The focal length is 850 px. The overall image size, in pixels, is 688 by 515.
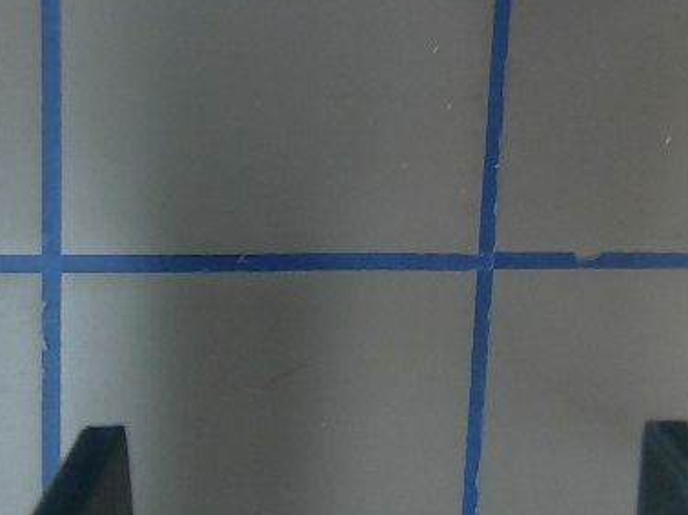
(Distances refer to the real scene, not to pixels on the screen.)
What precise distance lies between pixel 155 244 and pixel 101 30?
0.375ft

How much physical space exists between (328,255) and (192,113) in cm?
10.6

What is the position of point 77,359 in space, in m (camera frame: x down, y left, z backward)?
(0.055, 0.143, -0.454)

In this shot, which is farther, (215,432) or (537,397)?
(537,397)

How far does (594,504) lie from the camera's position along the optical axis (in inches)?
20.54

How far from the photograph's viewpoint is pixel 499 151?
47.7 centimetres

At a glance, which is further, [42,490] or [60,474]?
[42,490]

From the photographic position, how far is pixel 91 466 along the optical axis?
0.127 metres

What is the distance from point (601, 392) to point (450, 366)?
0.312ft

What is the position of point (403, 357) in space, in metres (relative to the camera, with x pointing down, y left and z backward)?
(0.057, -0.033, -0.486)

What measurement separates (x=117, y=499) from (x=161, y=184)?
328 mm

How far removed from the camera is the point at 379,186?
468mm

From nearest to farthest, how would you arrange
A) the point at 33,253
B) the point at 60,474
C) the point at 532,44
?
1. the point at 60,474
2. the point at 33,253
3. the point at 532,44

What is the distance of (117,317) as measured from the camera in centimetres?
45.4

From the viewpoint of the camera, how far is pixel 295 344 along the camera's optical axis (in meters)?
0.474

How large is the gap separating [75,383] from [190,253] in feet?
0.305

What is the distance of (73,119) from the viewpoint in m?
0.435

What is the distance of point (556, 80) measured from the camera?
1.561 feet

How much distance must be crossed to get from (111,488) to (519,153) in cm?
38.4

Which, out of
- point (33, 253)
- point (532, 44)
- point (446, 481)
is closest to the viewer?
point (33, 253)

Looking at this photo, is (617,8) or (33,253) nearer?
(33,253)

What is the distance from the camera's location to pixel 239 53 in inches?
17.47

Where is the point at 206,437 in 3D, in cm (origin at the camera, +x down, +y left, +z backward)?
(10.0, 7.6, -47.3)
